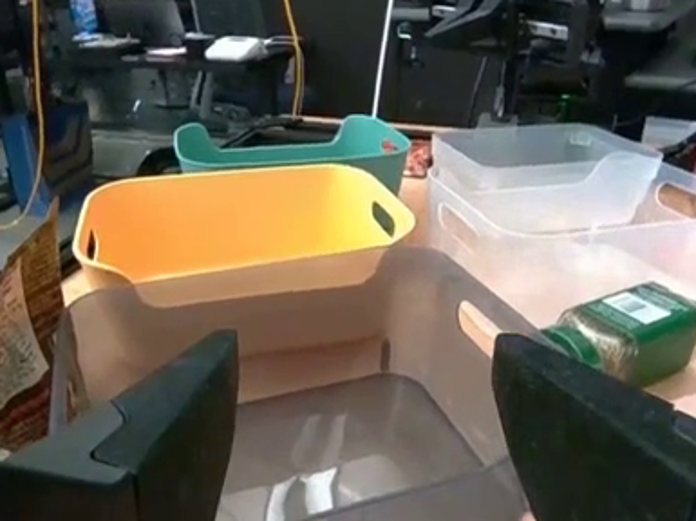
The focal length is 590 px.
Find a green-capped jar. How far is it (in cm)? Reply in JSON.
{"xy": [628, 328], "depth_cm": 32.2}
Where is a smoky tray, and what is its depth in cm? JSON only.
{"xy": [346, 467], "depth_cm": 28.8}
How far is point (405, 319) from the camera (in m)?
0.329
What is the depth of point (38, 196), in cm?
281.7
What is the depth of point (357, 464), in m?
0.290
